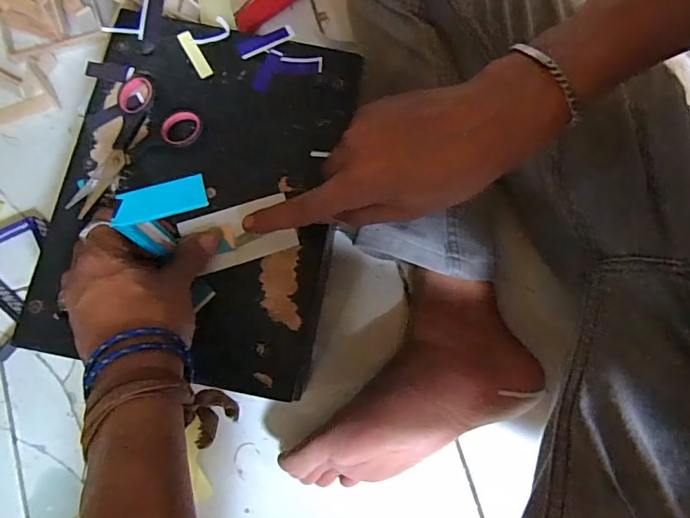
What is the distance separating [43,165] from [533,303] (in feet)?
1.690

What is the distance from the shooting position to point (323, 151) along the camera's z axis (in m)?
0.371

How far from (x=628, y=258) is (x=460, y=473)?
9.69 inches

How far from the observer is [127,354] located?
0.761ft

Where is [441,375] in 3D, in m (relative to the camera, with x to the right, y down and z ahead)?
(0.083, 0.100, 0.414)

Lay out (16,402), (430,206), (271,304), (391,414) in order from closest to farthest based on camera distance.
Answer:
1. (430,206)
2. (271,304)
3. (391,414)
4. (16,402)

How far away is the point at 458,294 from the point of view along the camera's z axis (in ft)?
1.448

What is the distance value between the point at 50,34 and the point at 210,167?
12.25 inches

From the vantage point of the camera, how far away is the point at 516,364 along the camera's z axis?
40.9cm

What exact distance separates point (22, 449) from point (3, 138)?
1.031 feet

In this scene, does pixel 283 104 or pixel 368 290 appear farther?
pixel 368 290

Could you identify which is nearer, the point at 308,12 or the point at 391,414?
the point at 391,414

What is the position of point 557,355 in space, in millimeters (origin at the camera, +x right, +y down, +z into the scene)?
(200, 91, 457)

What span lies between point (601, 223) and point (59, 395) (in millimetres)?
504

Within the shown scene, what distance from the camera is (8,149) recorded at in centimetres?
49.3

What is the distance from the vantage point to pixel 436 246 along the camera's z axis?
0.428m

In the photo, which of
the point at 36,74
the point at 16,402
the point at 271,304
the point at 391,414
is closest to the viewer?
the point at 271,304

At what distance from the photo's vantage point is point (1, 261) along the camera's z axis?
467mm

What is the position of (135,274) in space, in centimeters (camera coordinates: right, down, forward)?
(-12.0, 0.9, 27.1)

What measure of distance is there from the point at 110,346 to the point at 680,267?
0.352 metres

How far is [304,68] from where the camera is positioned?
384 mm

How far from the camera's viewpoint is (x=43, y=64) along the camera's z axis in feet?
1.666
